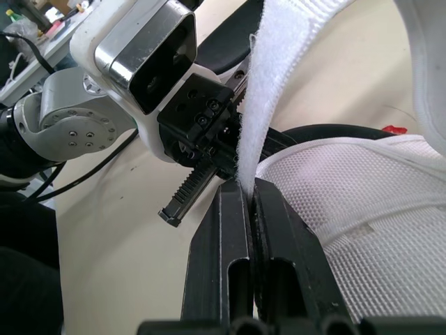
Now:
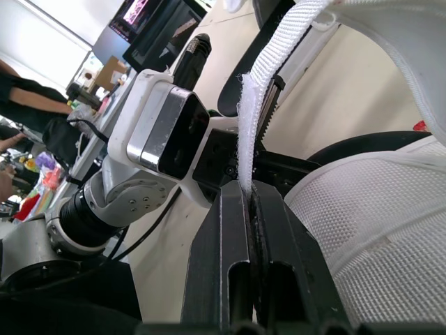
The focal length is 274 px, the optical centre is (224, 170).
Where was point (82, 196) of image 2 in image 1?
[10, 115]
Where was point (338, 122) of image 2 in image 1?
[318, 105]
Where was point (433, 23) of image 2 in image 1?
out of view
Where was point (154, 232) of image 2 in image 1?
[91, 179]
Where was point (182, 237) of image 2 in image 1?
[124, 189]
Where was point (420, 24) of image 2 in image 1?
out of view
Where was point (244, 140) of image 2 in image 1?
[256, 73]
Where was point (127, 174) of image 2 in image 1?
[75, 100]
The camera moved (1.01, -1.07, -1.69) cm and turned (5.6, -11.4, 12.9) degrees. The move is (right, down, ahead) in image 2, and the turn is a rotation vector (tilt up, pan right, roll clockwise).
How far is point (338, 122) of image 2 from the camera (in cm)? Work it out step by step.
In image 1: (318, 105)
Lens distortion: small
With the camera's turn undone = (318, 105) rotated by (-5.6, 11.4, -12.9) degrees = (365, 101)
Parallax in x = 365 - 338 = 27 px
Pixels from centre = 365 - 224 = 141 px
Depth = (focal length · move right - pixels from centre · move ahead) / parallax = (274 · 1.01 - 141 · (-1.69)) / 27 = (276.74 - (-238.29)) / 27 = 515.03 / 27 = 19.1 cm
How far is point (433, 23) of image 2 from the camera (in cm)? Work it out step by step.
In image 1: out of view, so can't triangulate
Depth by eye ≈ 7.9 cm
